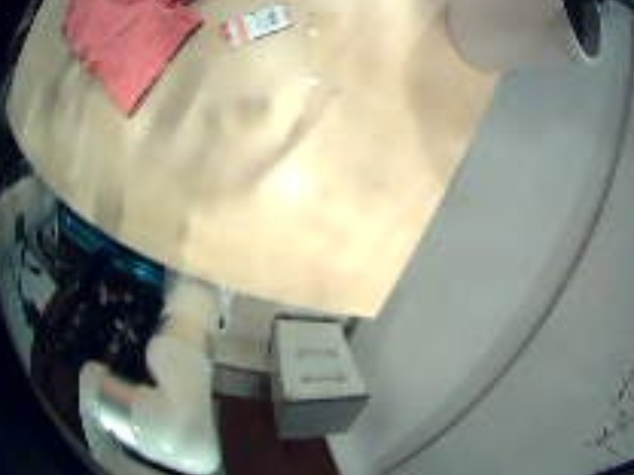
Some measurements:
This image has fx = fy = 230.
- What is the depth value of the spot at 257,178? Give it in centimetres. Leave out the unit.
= 32.6
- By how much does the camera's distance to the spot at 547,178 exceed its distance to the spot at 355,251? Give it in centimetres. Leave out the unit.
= 6.2
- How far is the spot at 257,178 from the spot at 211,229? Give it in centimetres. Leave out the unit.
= 10.7
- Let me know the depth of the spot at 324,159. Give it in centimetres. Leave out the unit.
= 32.5
